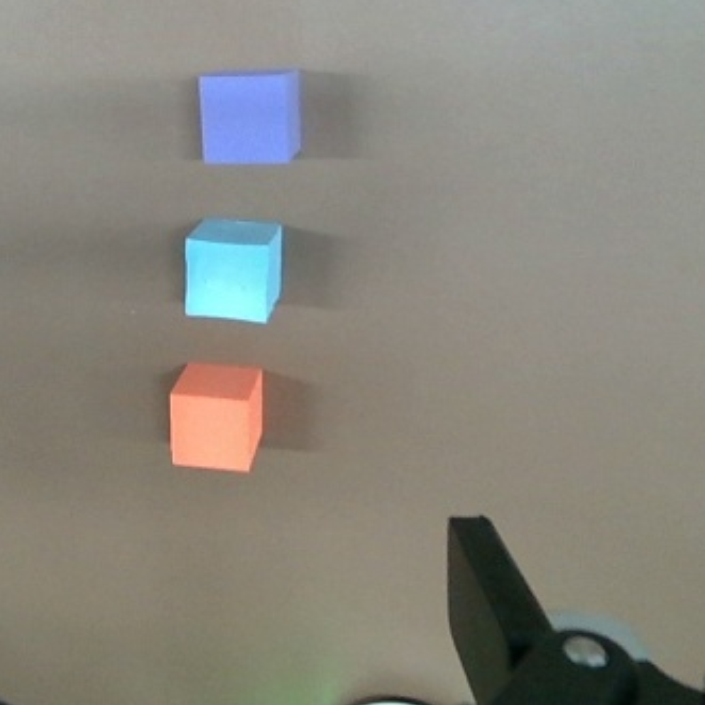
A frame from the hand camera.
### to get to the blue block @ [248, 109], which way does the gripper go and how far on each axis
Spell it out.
right one centimetre, up ten centimetres, forward forty-two centimetres

